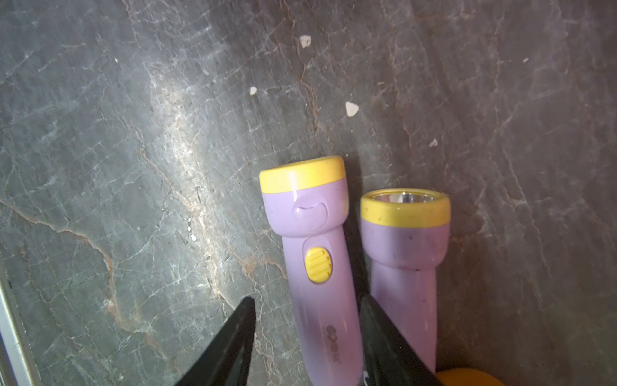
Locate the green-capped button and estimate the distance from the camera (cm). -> no green-capped button visible
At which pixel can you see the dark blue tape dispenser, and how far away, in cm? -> not in the image
